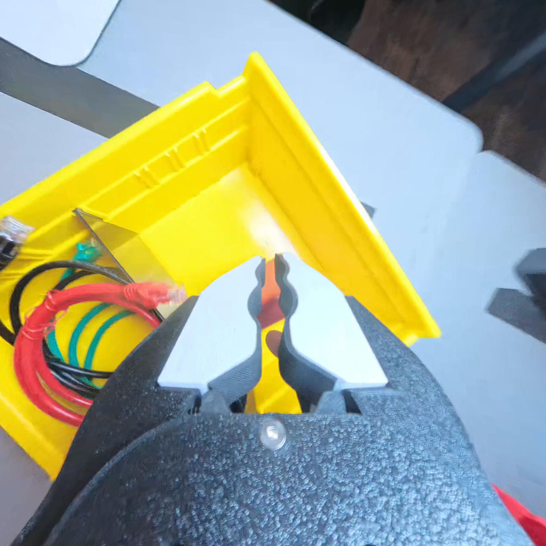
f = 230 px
Between the point at (113, 31) and the point at (268, 317), which is nearer the lens? Tell me briefly.
Answer: It looks like the point at (268, 317) is nearer.
how far is it the point at (378, 339) to the point at (113, 31)
Tell me briefly.
Answer: My estimate is 0.34 m.
Depth estimate for the point at (341, 363), please. Tell me briefly.
Answer: Roughly 0.07 m.
farther from camera: the point at (126, 272) or the point at (267, 37)? Tell me briefly.
Answer: The point at (267, 37) sits farther back.
From the point at (335, 393), how far is the point at (267, 37)? Tell me briefly.
Answer: ~0.32 m
How far are the point at (268, 317) and the point at (126, 272) from each other? Tell me briefly.
Answer: Estimated: 0.10 m.
What distance separates the point at (378, 339) from the camera? Tell me briefly.
Answer: Roughly 0.08 m.
